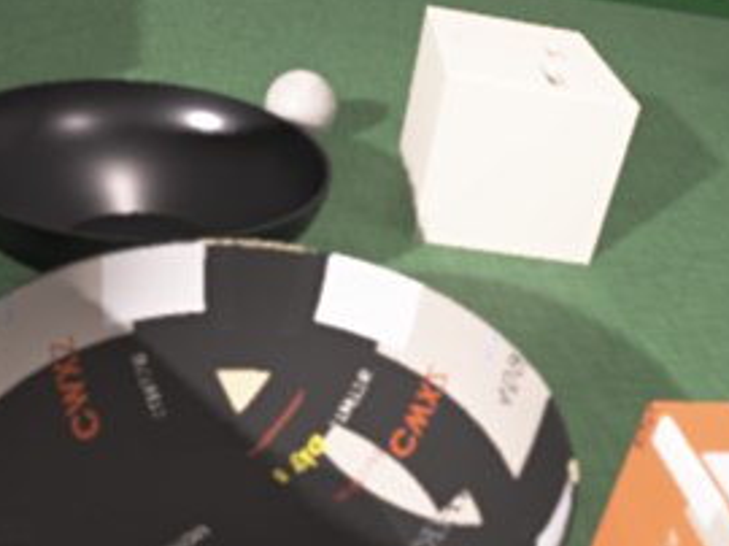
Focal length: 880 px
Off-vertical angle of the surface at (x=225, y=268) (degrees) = 3
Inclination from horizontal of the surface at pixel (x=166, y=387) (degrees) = 50
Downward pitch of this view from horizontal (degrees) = 31
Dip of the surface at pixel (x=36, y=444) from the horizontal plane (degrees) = 52
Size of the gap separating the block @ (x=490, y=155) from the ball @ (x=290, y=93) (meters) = 0.03
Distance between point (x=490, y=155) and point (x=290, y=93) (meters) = 0.10
